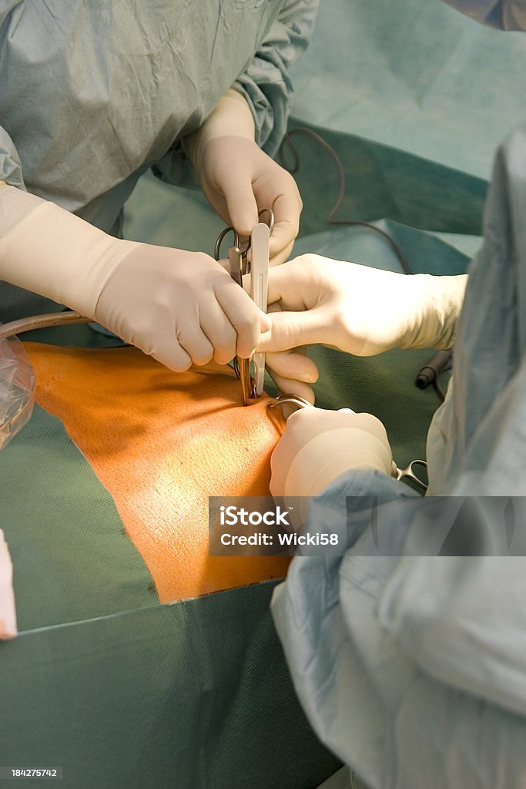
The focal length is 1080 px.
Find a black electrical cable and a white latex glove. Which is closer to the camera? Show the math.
Black electrical cable: pixel (440, 356), depth ≈ 90.8 cm
White latex glove: pixel (360, 307), depth ≈ 80.7 cm
Comparison: 80.7 < 90.8
Closer to the camera: white latex glove
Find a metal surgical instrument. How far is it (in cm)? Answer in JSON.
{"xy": [256, 292], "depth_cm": 76.3}
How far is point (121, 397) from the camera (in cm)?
77.1
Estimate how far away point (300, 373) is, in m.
0.81
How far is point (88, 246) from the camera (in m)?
0.78
